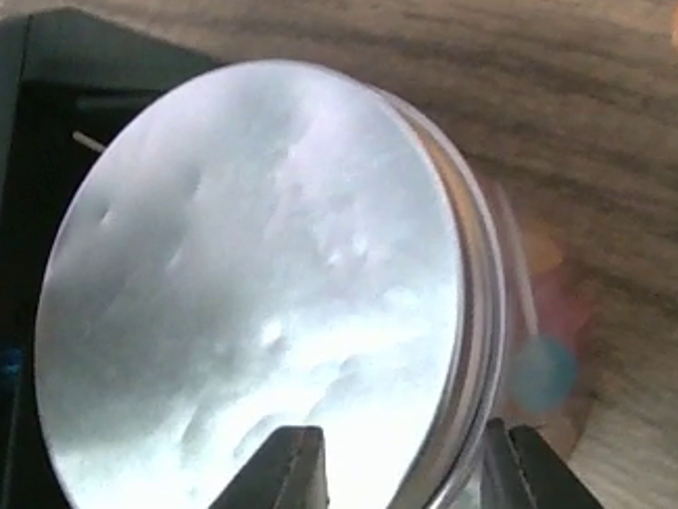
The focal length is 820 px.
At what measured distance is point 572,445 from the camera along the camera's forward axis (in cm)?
16.5

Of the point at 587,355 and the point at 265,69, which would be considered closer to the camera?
the point at 265,69

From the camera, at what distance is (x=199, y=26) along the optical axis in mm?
245

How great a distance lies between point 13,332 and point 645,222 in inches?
5.05

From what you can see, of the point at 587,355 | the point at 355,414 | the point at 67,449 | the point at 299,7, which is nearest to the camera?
the point at 355,414

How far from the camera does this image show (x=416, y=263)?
0.115 metres

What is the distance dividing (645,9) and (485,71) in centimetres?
3.9

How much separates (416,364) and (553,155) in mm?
83

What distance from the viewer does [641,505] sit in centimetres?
15.7

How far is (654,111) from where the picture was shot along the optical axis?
0.166m

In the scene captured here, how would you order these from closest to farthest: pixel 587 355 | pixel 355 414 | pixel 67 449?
1. pixel 355 414
2. pixel 67 449
3. pixel 587 355

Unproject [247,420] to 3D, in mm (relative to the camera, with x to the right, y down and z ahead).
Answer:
(-13, 24, 122)

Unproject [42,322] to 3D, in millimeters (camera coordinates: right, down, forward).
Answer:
(-51, 12, 146)

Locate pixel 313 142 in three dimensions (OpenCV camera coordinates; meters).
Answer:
(-0.004, -0.017, 0.125)

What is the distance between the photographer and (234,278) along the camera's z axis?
0.418 feet

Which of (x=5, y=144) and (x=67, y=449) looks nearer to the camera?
(x=67, y=449)

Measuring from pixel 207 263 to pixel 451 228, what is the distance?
0.132 feet

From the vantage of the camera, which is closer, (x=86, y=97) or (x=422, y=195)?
(x=422, y=195)

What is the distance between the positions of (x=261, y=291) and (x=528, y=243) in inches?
2.95

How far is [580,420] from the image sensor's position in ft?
0.543

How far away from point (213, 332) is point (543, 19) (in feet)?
0.358

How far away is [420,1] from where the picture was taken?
0.203 m

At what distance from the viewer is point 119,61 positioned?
170 mm
